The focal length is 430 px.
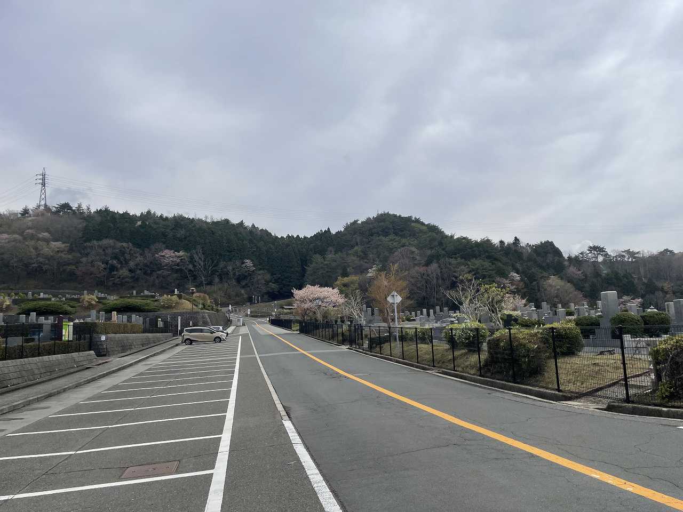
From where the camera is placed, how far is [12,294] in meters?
70.8

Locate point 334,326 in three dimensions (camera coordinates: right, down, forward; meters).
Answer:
(-0.54, 5.73, 35.25)

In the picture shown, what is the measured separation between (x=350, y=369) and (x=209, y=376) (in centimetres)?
540

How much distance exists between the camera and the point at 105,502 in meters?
4.71

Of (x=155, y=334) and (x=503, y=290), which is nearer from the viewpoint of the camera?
(x=503, y=290)

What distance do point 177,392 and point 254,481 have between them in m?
8.99

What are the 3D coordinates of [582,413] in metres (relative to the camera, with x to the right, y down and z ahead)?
(4.67, 3.04, 8.35)

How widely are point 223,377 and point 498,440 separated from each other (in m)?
11.7

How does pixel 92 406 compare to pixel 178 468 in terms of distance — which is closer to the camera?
pixel 178 468

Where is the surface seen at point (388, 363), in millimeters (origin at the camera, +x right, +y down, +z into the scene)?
(2082, 4740, 19031)

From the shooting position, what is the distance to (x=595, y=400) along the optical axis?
9367 millimetres

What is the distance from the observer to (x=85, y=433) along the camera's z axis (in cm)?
837

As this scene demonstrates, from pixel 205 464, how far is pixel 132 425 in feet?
12.7

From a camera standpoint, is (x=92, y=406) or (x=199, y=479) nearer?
(x=199, y=479)

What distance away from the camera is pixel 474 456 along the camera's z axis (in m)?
5.71

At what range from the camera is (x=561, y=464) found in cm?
532

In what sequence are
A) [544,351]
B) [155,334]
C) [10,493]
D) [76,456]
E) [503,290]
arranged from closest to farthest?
[10,493] < [76,456] < [544,351] < [503,290] < [155,334]

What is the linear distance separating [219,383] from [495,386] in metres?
8.78

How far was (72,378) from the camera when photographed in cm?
1647

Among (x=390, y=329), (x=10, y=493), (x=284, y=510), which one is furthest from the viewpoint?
(x=390, y=329)

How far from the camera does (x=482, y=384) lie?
1242 cm

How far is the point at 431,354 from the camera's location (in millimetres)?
17672

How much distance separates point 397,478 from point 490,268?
77577mm
